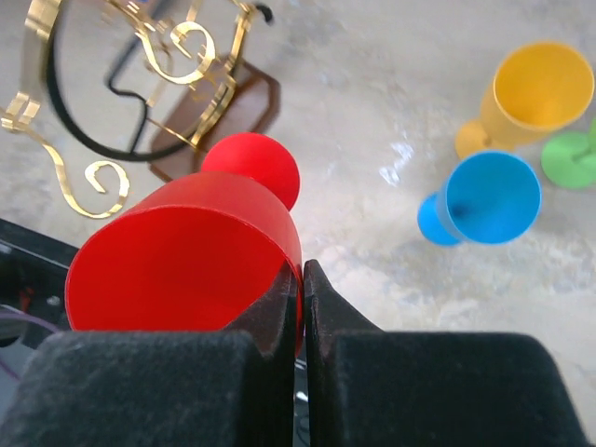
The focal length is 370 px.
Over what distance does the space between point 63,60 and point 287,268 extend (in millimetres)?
680

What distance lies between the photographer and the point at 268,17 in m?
0.493

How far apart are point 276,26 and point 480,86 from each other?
309 millimetres

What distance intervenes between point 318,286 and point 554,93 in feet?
1.212

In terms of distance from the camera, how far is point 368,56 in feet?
1.718

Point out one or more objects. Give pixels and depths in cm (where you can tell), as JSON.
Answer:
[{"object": "blue glass", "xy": [492, 197]}, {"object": "rack", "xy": [233, 112], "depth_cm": 53.4}]

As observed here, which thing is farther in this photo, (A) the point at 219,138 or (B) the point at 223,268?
(A) the point at 219,138

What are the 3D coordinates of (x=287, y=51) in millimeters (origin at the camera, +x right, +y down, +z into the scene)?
(-25, -264, 543)

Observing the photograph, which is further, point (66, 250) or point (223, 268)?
point (66, 250)

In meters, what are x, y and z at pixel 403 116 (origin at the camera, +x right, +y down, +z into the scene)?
(0.139, -0.156, 0.508)

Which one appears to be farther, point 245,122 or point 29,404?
point 245,122

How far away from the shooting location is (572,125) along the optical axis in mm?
474

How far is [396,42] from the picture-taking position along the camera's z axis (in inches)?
20.44

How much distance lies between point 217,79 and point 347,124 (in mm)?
202

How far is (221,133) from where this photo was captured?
53.4 centimetres

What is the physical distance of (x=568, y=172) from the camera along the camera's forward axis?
0.465m

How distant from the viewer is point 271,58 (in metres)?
0.545

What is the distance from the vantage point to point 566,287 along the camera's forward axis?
45.8 cm
